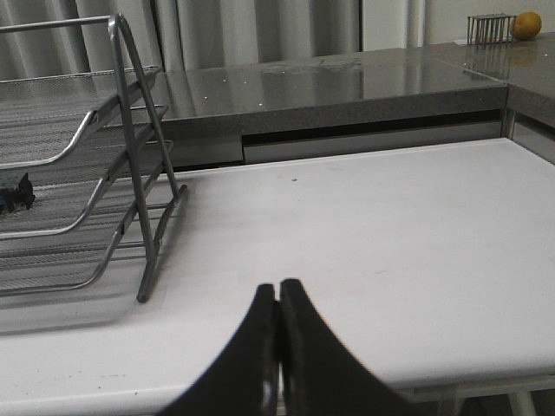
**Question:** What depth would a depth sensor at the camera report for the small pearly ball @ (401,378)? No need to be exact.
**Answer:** not in frame

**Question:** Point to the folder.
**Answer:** no folder in this image

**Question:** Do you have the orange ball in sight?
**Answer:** yep

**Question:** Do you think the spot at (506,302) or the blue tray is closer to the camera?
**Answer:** can't see any blue tray

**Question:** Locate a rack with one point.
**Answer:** (130,130)

